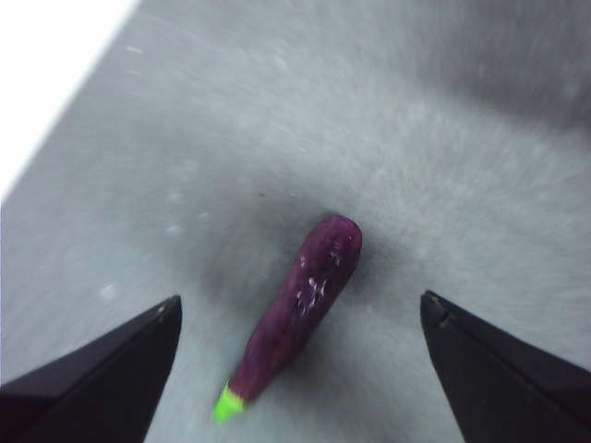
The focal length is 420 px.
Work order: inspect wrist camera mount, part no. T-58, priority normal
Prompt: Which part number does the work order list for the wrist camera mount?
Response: T-58

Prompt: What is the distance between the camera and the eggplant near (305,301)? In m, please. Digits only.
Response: 0.290

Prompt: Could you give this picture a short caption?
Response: A glossy purple toy-like eggplant with a green tip lies on a grey surface near two dark gripper fingers.

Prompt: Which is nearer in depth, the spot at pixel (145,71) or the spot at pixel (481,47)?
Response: spot at pixel (481,47)

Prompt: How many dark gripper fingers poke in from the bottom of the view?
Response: Two

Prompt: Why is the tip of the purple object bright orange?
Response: It's not orange; the tip is bright green.

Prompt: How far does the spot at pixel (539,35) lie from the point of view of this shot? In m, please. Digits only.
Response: 0.316

